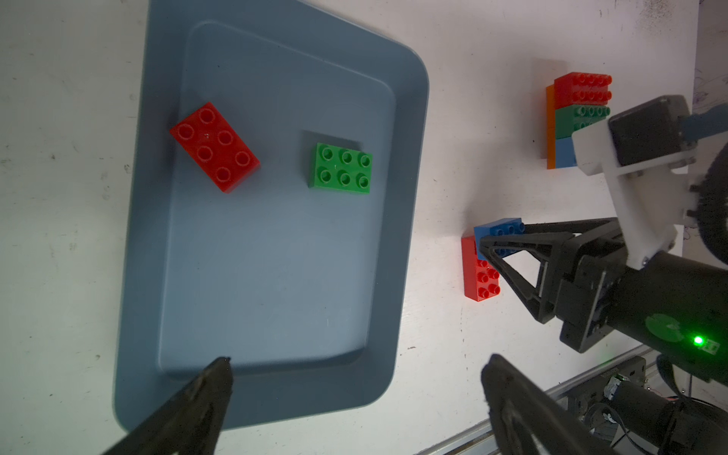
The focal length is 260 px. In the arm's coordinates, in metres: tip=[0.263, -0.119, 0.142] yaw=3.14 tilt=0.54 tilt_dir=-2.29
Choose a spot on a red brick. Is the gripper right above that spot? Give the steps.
Red brick: at (215, 146)
Spot straight below the gripper: (302, 276)
Offset right in the image: about -0.059 m
Offset up in the image: about 0.094 m
Image right, in the arm's axes = (cos(yaw), sin(yaw)) = (cos(3.14), sin(3.14)) = (-1.000, 0.002)
Image up, in the arm's axes = (-sin(yaw), cos(yaw)) = (-0.002, -1.000)
Move = offset right * image right + offset up * image up = -0.059 * (-1.000, 0.002) + 0.094 * (-0.002, -1.000) = (0.059, -0.094) m
Goal = tip + move = (0.263, -0.119) + (0.059, -0.094) = (0.322, -0.213) m
Distance to move = sqrt(0.059^2 + (-0.094)^2) = 0.111 m
Lined up (within 0.02 m)? 0.111 >= 0.02, so no
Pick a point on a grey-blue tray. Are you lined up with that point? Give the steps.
Grey-blue tray: at (275, 275)
Spot straight below the gripper: (302, 276)
Offset right in the image: about -0.022 m
Offset up in the image: about 0.003 m
Image right, in the arm's axes = (cos(yaw), sin(yaw)) = (cos(3.14), sin(3.14)) = (-1.000, 0.002)
Image up, in the arm's axes = (-sin(yaw), cos(yaw)) = (-0.002, -1.000)
Move = offset right * image right + offset up * image up = -0.022 * (-1.000, 0.002) + 0.003 * (-0.002, -1.000) = (0.022, -0.003) m
Goal = tip + move = (0.263, -0.119) + (0.022, -0.003) = (0.285, -0.122) m
Distance to move = sqrt(0.022^2 + (-0.003)^2) = 0.022 m
Lined up (within 0.02 m)? 0.022 >= 0.02, so no
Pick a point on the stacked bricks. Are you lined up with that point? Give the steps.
Stacked bricks: at (571, 122)
Spot straight below the gripper: (302, 276)
Offset right in the image: about 0.296 m
Offset up in the image: about 0.141 m
Image right, in the arm's axes = (cos(yaw), sin(yaw)) = (cos(3.14), sin(3.14)) = (-1.000, 0.002)
Image up, in the arm's axes = (-sin(yaw), cos(yaw)) = (-0.002, -1.000)
Move = offset right * image right + offset up * image up = 0.296 * (-1.000, 0.002) + 0.141 * (-0.002, -1.000) = (-0.296, -0.140) m
Goal = tip + move = (0.263, -0.119) + (-0.296, -0.140) = (-0.033, -0.259) m
Distance to move = sqrt((-0.296)^2 + (-0.140)^2) = 0.327 m
Lined up (within 0.02 m)? 0.327 >= 0.02, so no
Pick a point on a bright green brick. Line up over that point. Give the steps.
Bright green brick: at (342, 169)
Spot straight below the gripper: (302, 276)
Offset right in the image: about 0.030 m
Offset up in the image: about 0.083 m
Image right, in the arm's axes = (cos(yaw), sin(yaw)) = (cos(3.14), sin(3.14)) = (-1.000, 0.002)
Image up, in the arm's axes = (-sin(yaw), cos(yaw)) = (-0.002, -1.000)
Move = offset right * image right + offset up * image up = 0.030 * (-1.000, 0.002) + 0.083 * (-0.002, -1.000) = (-0.030, -0.083) m
Goal = tip + move = (0.263, -0.119) + (-0.030, -0.083) = (0.233, -0.202) m
Distance to move = sqrt((-0.030)^2 + (-0.083)^2) = 0.088 m
Lined up before moving (within 0.02 m)? 0.088 >= 0.02, so no
